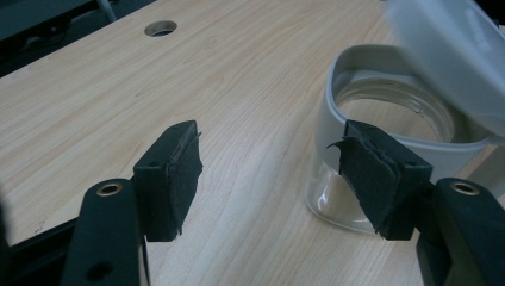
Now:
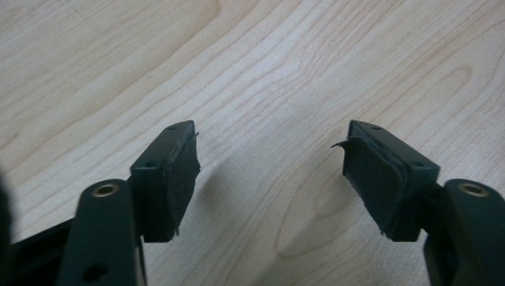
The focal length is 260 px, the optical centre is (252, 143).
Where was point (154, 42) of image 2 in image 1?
out of view
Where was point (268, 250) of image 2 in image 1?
moved
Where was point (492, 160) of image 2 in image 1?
out of view
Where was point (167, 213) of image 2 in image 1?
on the gripper
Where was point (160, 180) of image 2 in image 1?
on the gripper
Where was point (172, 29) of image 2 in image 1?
out of view
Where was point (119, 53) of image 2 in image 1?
out of view
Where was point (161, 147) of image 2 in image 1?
on the gripper
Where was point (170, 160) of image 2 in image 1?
on the gripper
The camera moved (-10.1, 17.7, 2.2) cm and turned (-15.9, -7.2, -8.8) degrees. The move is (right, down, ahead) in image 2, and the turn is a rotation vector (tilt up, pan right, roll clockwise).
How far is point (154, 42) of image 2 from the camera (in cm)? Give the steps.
In image 1: out of view, so can't triangulate
Estimated depth ≈ 14.9 cm
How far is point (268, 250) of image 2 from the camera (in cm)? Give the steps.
In image 1: it moved, so can't triangulate
Estimated depth ≈ 10.1 cm
